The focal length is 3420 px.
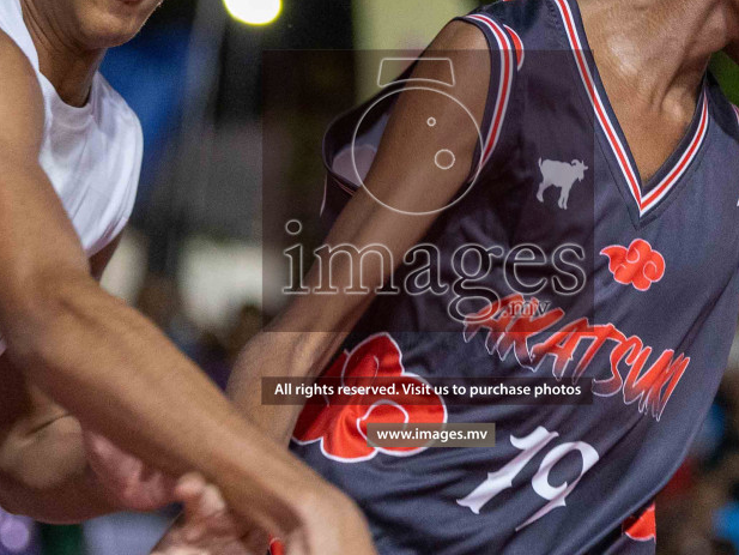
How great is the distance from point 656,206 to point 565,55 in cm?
23

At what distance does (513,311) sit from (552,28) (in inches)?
14.6

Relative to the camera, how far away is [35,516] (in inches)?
183

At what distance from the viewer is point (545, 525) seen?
4.43 m

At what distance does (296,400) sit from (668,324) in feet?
1.75

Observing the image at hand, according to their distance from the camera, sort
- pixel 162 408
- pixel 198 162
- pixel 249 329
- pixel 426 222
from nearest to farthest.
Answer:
pixel 162 408 → pixel 426 222 → pixel 249 329 → pixel 198 162

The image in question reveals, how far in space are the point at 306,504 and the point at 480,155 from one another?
1.31m

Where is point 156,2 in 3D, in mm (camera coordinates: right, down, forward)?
(-264, -339, 4233)

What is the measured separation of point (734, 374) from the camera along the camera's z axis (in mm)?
16461

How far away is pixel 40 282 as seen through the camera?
319 cm

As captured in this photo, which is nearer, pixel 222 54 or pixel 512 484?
pixel 512 484

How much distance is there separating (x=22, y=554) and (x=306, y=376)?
1199 cm

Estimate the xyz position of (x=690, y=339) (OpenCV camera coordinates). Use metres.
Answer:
(0.43, 0.08, 4.62)

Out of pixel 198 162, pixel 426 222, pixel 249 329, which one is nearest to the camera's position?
pixel 426 222

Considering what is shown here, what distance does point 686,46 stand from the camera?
4.55 m

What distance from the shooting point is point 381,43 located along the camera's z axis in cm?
611

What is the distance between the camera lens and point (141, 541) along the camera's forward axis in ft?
53.4

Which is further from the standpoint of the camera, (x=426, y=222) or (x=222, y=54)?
(x=222, y=54)

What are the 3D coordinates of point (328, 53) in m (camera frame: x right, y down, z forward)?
(-0.07, -0.37, 5.62)

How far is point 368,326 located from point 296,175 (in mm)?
2449

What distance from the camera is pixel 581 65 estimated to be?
4431 millimetres

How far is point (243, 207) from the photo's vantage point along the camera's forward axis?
13.3 metres

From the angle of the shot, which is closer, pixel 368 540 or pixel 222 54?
pixel 368 540
